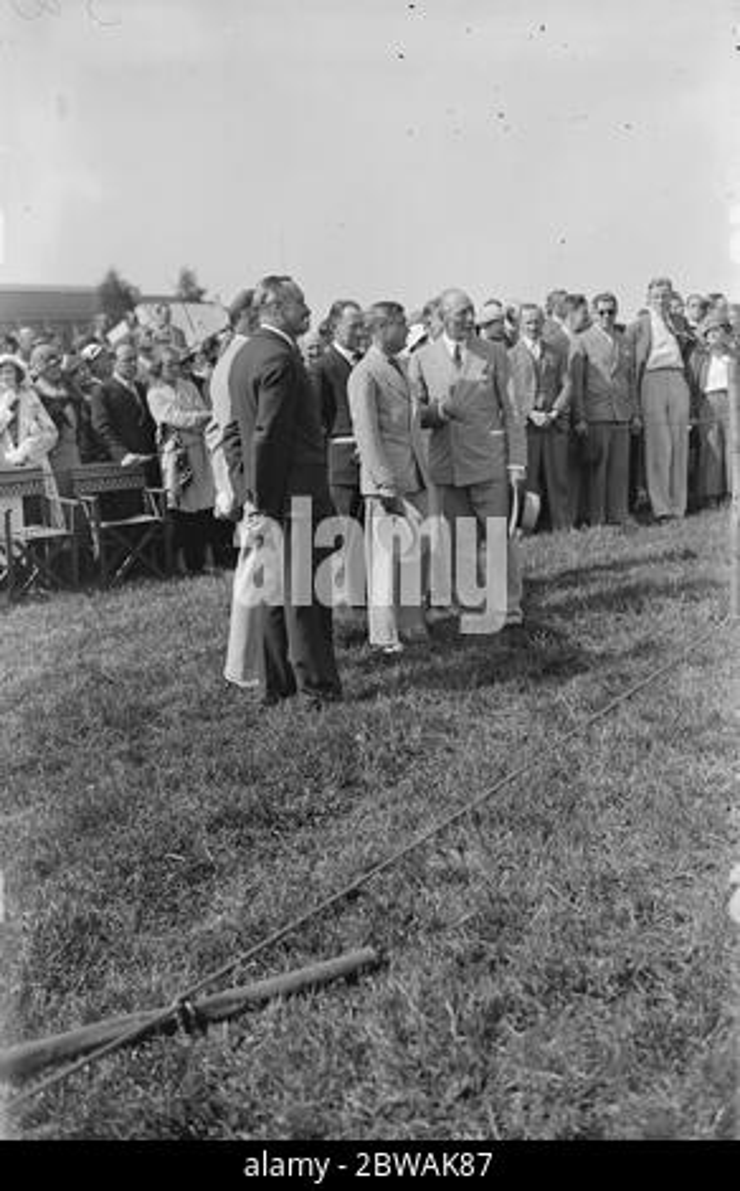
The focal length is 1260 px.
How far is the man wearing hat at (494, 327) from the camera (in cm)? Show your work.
Opposite edges: (492, 299), (495, 343)
True span ≈ 35.4 cm
Apparent span = √((495 − 492)² + (343 − 299)²) = 44 px
Distance from the camera = focal length × true span ÷ apparent span = 1260 × 35.4 ÷ 44 = 1013.7 cm
